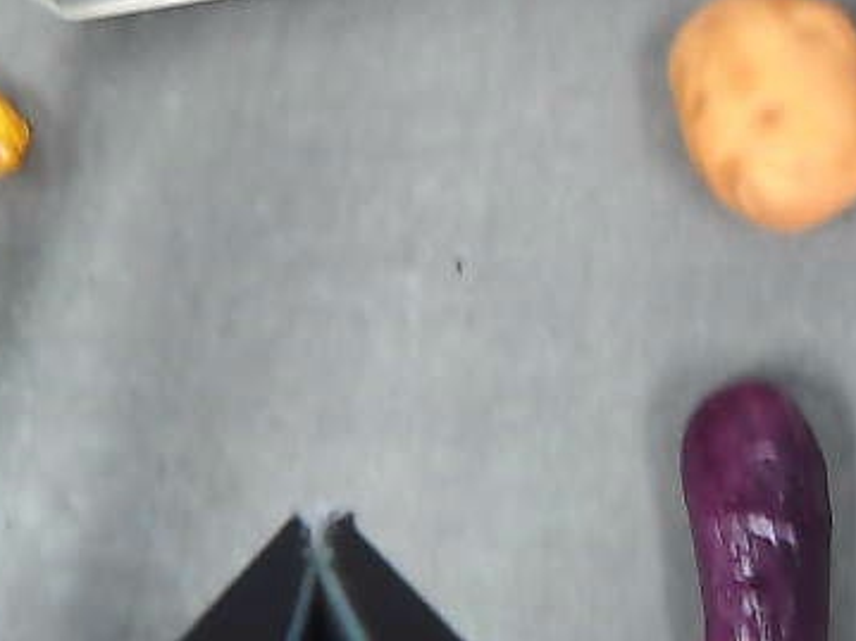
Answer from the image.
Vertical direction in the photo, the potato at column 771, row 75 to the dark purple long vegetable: down.
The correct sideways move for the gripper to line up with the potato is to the right.
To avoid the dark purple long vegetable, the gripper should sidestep left.
